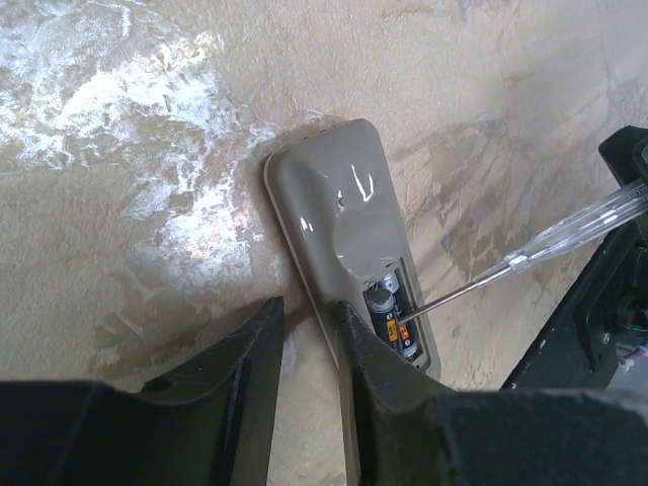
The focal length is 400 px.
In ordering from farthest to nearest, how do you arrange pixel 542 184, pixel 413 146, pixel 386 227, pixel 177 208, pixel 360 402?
1. pixel 542 184
2. pixel 413 146
3. pixel 386 227
4. pixel 177 208
5. pixel 360 402

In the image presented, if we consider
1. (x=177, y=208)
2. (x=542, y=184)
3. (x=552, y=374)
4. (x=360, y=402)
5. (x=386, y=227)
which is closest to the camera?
(x=360, y=402)

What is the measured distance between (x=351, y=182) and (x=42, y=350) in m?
0.109

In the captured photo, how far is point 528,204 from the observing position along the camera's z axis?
25.5 cm

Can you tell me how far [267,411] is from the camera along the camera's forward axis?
0.117 metres

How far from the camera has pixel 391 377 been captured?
3.19 inches

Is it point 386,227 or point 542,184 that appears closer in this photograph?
point 386,227

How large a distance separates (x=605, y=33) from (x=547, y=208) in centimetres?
14.7

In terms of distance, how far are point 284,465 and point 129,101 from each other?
14.8cm

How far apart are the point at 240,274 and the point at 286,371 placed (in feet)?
0.149

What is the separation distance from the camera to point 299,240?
0.456 feet

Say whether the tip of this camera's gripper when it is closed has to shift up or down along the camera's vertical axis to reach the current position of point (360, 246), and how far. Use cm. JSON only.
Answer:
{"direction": "up", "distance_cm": 2.4}

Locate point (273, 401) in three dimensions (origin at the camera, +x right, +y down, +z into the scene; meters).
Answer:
(-0.019, 0.051, 0.130)

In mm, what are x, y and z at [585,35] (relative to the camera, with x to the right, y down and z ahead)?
(180, -148, 275)

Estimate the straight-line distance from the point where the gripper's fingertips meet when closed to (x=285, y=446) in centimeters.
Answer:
6.1

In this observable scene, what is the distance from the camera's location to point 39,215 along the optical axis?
105 millimetres

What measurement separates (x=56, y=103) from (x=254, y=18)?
0.224ft

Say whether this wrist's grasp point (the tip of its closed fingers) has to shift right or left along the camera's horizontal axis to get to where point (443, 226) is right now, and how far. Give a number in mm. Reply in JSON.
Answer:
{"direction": "right", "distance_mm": 68}

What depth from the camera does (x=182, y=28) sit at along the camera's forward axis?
120 mm

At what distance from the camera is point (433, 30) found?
0.185 metres

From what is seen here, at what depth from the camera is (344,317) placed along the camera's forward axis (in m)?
0.128

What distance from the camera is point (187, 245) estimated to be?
0.129m

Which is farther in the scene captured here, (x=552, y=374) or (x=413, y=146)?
(x=552, y=374)

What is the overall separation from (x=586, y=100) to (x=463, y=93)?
0.494 ft

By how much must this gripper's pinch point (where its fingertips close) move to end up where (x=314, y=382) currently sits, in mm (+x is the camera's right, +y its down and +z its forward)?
(1, 33, 19)

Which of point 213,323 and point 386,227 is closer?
point 213,323

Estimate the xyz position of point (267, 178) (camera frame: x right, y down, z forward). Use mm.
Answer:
(-21, -23, 134)
